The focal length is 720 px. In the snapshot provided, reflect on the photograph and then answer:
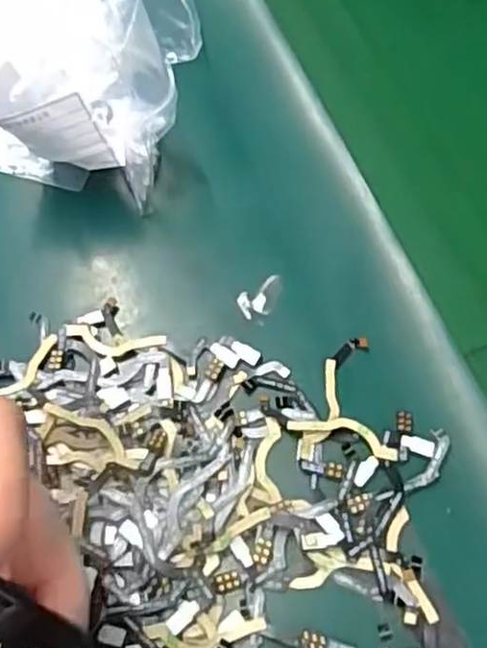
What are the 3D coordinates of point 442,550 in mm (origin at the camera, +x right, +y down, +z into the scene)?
(63, 72, 237)

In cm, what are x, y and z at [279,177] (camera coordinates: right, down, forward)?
(1.5, -6.1, 29.4)

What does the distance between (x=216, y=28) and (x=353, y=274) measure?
0.147 m

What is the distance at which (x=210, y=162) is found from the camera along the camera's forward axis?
0.307 meters

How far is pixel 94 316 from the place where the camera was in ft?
0.887

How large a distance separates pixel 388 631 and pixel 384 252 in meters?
0.130

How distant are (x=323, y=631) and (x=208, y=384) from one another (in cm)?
8.7

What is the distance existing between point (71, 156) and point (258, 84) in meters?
0.095

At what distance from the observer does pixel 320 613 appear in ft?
0.757

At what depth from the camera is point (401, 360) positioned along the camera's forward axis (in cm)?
26.1

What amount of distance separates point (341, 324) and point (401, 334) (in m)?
0.022

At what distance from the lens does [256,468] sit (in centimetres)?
24.7

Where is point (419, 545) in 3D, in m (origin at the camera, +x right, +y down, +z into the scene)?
(0.056, 0.071, 0.237)

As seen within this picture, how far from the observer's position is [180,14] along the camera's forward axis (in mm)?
340

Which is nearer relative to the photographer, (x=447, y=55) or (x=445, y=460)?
(x=445, y=460)

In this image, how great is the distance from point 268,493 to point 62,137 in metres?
0.148

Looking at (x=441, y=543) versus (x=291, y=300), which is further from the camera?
(x=291, y=300)

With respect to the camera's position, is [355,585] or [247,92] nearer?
[355,585]

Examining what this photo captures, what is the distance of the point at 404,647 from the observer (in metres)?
0.225

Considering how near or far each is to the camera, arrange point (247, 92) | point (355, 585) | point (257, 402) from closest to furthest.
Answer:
1. point (355, 585)
2. point (257, 402)
3. point (247, 92)

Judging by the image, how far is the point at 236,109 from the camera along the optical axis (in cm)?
31.3

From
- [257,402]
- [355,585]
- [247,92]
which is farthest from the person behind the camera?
[247,92]

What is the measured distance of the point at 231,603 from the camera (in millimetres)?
231
